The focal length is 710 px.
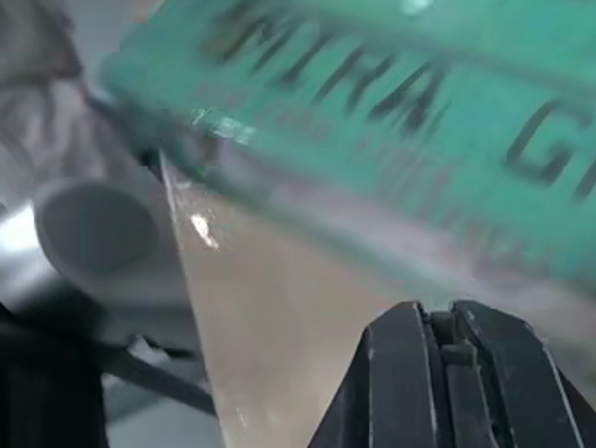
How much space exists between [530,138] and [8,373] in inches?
9.61

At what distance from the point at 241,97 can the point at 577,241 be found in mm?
77

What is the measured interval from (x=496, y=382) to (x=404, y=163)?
0.06 meters

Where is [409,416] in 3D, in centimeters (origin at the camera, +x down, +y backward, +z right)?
(1.8, -6.5, 1.0)

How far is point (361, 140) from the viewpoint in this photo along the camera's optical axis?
132mm

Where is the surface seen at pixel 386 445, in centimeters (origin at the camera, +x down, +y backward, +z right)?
(2.0, -6.2, 0.8)

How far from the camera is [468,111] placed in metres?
0.12

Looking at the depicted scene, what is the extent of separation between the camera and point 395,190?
122 millimetres

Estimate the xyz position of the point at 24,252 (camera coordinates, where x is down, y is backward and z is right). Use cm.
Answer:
(1.4, -35.9, -13.3)

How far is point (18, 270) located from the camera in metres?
0.36

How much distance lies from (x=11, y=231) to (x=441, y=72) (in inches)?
11.60

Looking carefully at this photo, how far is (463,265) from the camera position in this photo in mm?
106

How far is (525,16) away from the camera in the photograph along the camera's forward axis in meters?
0.13

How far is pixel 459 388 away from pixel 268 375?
0.234 ft

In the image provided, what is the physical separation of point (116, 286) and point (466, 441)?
33.0 cm

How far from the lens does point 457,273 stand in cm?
10.7

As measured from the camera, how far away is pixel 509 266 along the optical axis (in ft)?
0.33

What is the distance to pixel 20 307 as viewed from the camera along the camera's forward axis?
1.167 feet
